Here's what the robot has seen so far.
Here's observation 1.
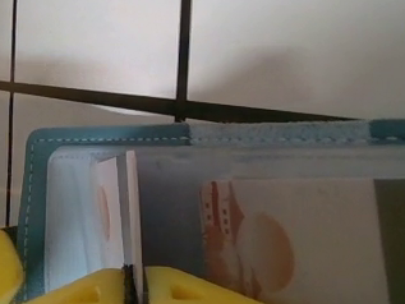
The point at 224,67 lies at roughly 107 millimetres from the camera.
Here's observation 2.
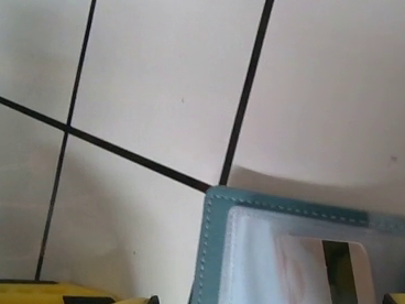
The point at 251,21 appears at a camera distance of 161 millimetres.
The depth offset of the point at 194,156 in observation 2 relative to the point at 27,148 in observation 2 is -75 millimetres.
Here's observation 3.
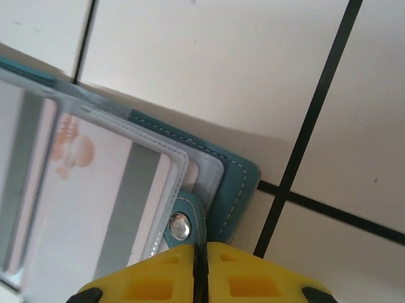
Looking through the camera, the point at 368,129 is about 95 millimetres away.
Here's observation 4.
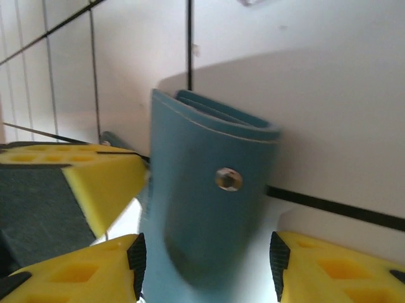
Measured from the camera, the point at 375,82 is 68 millimetres away.
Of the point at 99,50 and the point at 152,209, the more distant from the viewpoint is the point at 99,50.
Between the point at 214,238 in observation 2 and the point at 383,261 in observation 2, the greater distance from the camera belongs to the point at 214,238 in observation 2.
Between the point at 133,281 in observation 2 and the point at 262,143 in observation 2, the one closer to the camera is the point at 262,143 in observation 2.
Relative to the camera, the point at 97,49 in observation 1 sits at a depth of 142 millimetres.
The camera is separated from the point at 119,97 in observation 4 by 162 millimetres.
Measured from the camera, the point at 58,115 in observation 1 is 161 millimetres away.
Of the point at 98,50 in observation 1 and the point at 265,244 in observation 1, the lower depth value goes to the point at 265,244 in observation 1.
